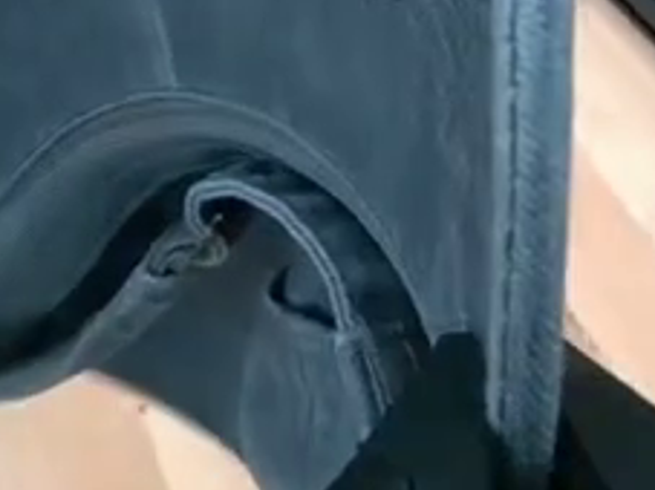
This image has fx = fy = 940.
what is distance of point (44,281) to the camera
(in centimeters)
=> 18.7 centimeters or so.
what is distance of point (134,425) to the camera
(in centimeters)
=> 43.8 centimeters or so.
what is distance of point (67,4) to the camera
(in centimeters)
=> 17.6 centimeters or so.
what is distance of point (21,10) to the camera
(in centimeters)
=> 17.7 centimeters or so.
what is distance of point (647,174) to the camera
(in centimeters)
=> 40.4 centimeters or so.
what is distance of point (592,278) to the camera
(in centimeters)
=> 39.2 centimeters or so.
